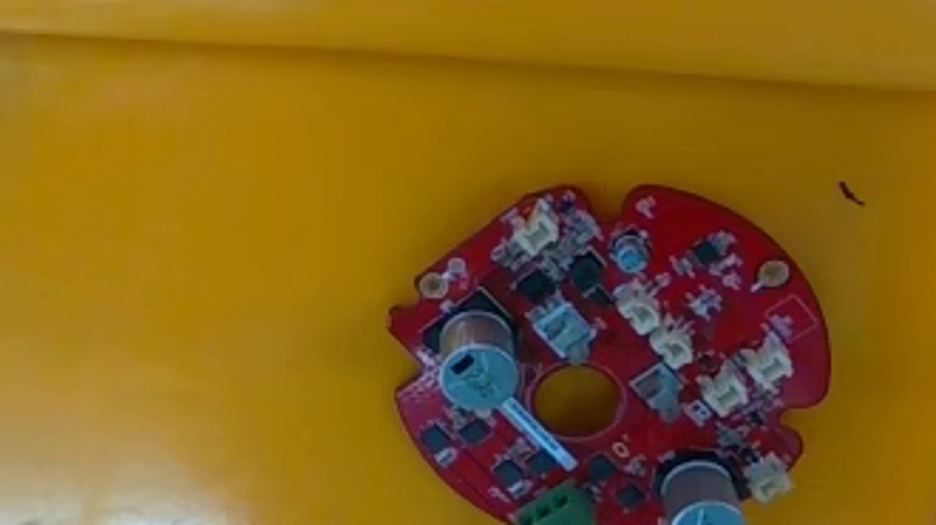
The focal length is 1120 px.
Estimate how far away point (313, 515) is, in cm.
26.6
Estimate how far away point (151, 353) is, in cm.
25.0
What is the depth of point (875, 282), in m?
0.245
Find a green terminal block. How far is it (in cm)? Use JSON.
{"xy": [565, 520], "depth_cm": 25.1}
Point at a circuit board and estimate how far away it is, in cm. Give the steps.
Position in the image: (696, 324)
Endpoints: (413, 434), (810, 288)
Span in pixels = sqrt((810 - 413)^2 + (434 - 288)^2) = 423 px
True span ≈ 9.0 cm
Depth = focal length * true span / span in pixels = 1120 * 9.0 / 423 = 23.8 cm
